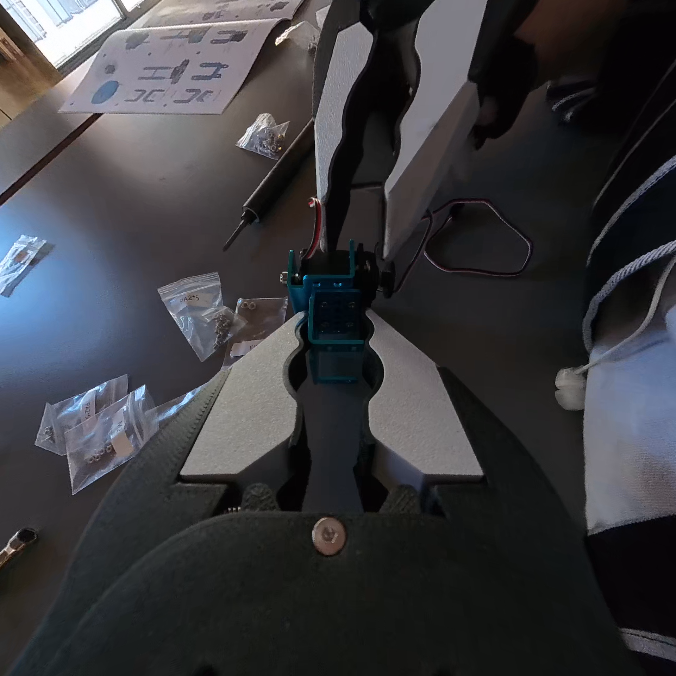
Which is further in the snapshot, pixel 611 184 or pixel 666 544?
pixel 611 184

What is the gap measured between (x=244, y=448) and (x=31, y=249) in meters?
0.361

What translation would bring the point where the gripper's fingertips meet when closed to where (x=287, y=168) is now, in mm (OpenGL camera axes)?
(-42, 130, -89)

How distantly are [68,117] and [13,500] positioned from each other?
485 mm

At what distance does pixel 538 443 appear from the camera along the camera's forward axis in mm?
139

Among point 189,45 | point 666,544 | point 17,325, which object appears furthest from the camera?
point 189,45

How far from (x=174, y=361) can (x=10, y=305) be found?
0.622 ft

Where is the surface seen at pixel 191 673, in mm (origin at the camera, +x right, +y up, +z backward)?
(-19, -44, -37)

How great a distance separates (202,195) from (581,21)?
0.277m

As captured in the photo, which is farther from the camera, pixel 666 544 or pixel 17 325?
pixel 17 325

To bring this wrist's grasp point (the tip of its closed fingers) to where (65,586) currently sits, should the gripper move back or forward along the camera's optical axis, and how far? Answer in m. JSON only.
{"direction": "back", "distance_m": 0.105}

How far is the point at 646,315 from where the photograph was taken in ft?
0.358

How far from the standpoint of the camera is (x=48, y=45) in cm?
235.3

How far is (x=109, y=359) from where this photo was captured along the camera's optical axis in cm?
20.6

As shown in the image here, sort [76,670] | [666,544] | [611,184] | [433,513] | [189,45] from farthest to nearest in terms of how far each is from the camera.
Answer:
1. [189,45]
2. [611,184]
3. [666,544]
4. [433,513]
5. [76,670]

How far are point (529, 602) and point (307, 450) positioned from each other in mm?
124

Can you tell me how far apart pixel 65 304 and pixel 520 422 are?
342mm

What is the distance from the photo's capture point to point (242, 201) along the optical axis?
252 millimetres

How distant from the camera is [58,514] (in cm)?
16.5

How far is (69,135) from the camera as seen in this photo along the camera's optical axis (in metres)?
0.368

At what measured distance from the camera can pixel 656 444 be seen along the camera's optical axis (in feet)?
0.330

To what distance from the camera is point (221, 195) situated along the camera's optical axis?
0.855 ft

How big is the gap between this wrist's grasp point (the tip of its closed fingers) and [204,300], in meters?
0.103

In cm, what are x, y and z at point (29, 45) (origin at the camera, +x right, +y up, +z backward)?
(-217.7, 206.5, -200.3)

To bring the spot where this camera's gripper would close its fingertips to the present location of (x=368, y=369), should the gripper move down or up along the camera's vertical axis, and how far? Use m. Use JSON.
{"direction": "down", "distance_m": 0.026}

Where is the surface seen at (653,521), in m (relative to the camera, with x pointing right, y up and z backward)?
(0.109, -0.063, -0.098)

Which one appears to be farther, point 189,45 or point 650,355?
point 189,45
